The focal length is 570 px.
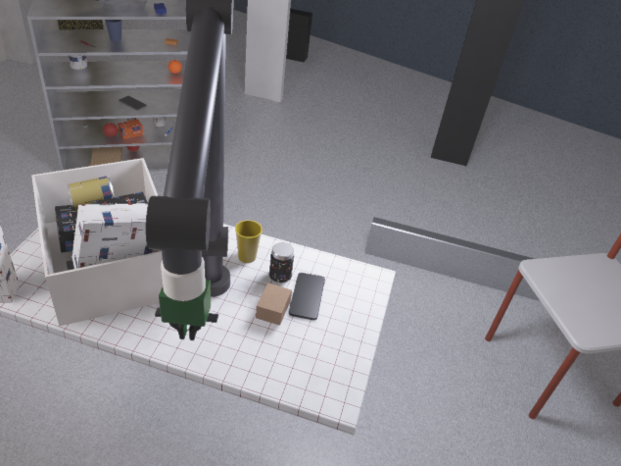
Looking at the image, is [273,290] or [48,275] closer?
[48,275]

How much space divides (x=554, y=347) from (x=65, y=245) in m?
2.101

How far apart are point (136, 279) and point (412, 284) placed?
1.681m

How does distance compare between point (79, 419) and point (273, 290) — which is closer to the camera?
point (273, 290)

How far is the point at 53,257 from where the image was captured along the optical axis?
1511mm

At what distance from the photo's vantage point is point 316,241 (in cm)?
292.2

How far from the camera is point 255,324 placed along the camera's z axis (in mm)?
1422

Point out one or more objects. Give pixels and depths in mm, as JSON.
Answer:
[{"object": "can", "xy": [89, 191], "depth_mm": 1457}, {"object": "jar", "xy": [281, 262], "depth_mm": 1482}, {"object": "phone", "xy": [307, 296], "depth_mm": 1500}]

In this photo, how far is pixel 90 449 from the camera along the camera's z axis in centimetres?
196.7

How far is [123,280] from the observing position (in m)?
1.339

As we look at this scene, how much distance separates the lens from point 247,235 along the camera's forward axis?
62.39 inches

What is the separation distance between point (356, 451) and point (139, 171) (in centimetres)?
125.9

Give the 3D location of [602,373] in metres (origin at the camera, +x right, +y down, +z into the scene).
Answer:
(1.236, 0.594, 2.490)

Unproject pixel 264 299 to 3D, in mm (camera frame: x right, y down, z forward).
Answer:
(-114, 167, 1424)

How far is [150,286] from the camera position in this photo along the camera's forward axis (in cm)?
138.9

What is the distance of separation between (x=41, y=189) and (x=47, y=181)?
3.3 cm

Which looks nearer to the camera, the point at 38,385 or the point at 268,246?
the point at 268,246

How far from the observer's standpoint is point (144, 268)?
4.403ft
